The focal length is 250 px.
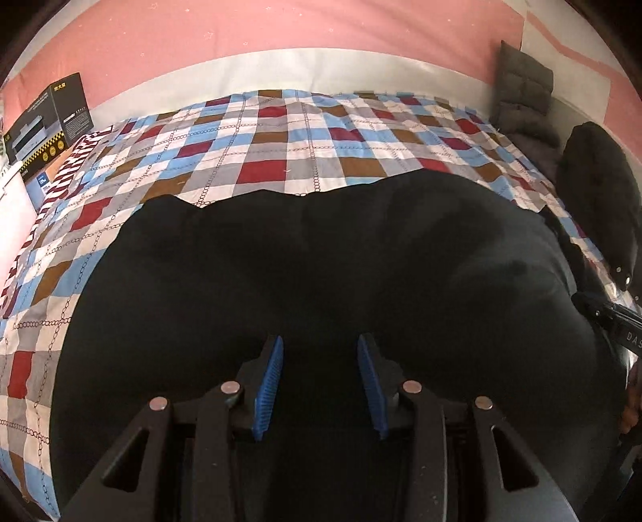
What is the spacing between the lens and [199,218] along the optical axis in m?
0.164

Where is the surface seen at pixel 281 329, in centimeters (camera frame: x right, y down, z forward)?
(-1.8, 2.6, 12.0)

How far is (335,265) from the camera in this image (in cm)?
13.4

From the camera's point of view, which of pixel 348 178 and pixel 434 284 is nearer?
pixel 434 284

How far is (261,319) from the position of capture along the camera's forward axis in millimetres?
122

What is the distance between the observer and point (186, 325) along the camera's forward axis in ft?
0.377

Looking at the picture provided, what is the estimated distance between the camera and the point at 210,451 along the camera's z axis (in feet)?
0.149

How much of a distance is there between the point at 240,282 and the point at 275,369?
5.7 cm

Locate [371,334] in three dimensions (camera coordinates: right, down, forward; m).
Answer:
(0.025, 0.027, 0.110)

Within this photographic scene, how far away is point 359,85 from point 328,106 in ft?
0.728

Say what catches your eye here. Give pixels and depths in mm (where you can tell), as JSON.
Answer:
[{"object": "checked bedspread", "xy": [261, 169], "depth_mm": 347}, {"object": "black box", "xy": [48, 117]}, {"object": "black garment", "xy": [321, 261], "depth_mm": 135}, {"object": "grey cushion", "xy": [521, 92]}]

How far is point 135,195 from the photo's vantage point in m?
0.302

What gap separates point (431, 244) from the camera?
0.445ft

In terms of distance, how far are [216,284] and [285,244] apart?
4.6 cm

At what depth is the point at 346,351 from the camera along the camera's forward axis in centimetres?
11.4

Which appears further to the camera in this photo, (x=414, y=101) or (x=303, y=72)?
(x=414, y=101)

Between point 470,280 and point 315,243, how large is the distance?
9.3cm
